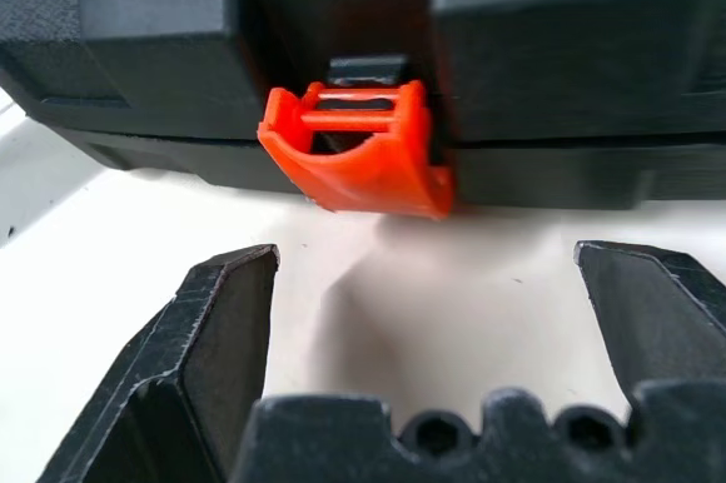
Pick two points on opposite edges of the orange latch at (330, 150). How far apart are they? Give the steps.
Physical span ≈ 2.7 cm
Edges: (268, 152), (431, 148)
Apparent span = sqrt((431 - 268)^2 + (152 - 148)^2) = 163 px
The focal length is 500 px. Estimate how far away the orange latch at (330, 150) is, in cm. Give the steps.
Depth = focal length * physical span / apparent span = 500 * 2.7 / 163 = 8.3 cm
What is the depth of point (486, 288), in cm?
11.1
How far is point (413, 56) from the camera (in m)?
0.082
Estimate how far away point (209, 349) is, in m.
0.066
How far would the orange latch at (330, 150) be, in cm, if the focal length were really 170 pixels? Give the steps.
Depth = focal length * physical span / apparent span = 170 * 2.7 / 163 = 2.8 cm
